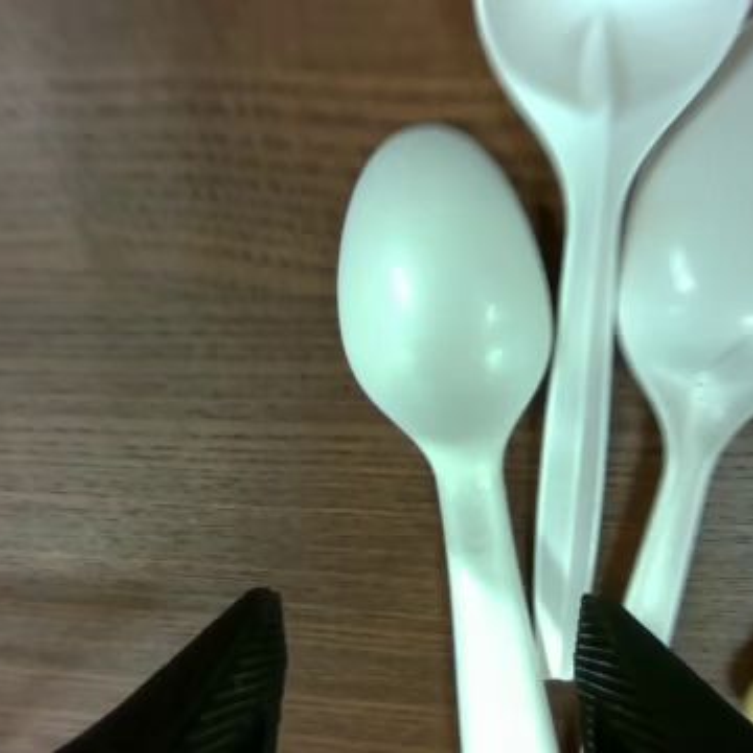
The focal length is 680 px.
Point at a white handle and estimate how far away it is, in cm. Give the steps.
Location: (503, 693)
Edges: (453, 615), (525, 603)
Apparent size = sqrt((525 - 453)^2 + (615 - 603)^2) = 73 px
Physical size: about 1.5 cm
Distance from the camera = focal length * physical size / apparent size = 680 * 1.5 / 73 = 14.0 cm
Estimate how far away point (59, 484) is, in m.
0.135
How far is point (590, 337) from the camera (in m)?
0.112
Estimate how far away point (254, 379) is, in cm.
12.3
